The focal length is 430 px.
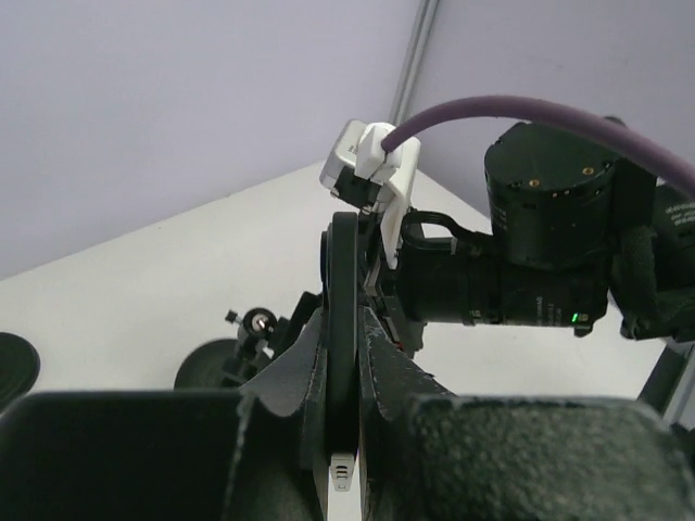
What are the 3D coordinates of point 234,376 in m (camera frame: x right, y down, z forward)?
(-0.095, 0.089, 0.347)

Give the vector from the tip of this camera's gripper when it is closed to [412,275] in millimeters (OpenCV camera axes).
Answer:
(40, -12, 114)

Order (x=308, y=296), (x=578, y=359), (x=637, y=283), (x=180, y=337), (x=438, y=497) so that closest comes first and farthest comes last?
(x=438, y=497) → (x=637, y=283) → (x=308, y=296) → (x=180, y=337) → (x=578, y=359)

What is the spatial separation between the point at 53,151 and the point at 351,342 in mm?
578

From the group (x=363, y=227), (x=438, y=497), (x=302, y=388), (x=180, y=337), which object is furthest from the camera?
(x=180, y=337)

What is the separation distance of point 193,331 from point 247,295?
3.64 inches

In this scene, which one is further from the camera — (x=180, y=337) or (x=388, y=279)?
(x=180, y=337)

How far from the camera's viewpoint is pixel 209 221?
28.20 inches

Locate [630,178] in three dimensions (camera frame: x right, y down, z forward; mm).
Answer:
(126, -40, 189)

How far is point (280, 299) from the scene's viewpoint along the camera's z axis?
634 millimetres

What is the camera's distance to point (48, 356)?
1.681 feet

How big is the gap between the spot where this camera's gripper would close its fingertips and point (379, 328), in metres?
0.031

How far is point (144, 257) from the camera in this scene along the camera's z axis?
64.1 cm

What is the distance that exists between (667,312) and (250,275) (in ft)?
1.781

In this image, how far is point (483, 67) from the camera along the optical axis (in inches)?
31.58

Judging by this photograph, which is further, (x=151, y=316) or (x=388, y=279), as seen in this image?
(x=151, y=316)

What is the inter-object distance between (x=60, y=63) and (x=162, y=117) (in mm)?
139

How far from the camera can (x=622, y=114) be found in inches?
26.58

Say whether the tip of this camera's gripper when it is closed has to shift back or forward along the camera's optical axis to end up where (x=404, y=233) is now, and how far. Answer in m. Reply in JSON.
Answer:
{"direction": "forward", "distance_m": 0.119}

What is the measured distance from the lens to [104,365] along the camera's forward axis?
1.697ft

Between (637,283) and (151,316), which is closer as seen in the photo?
(637,283)

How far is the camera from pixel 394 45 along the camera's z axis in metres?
0.840

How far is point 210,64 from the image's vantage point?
0.596 m

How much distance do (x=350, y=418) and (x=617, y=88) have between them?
2.541ft

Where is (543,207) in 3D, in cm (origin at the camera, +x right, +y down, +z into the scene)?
(8.7, -2.7, 19.1)

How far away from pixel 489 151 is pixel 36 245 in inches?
24.44

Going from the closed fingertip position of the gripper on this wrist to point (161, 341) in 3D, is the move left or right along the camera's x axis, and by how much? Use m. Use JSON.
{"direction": "left", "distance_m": 0.245}
